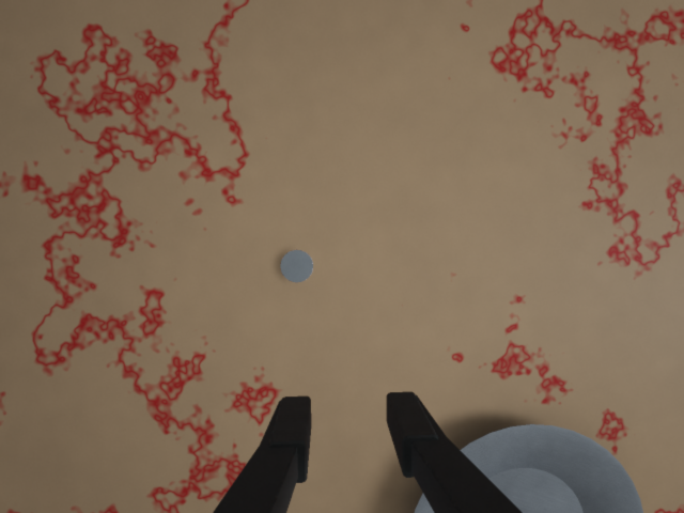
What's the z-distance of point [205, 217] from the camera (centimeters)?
24.8 centimeters.
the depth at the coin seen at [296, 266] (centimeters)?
25.1 centimeters.
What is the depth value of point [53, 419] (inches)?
9.8 inches.
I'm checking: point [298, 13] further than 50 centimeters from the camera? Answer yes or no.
No.
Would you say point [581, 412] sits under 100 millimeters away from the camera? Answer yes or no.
No.
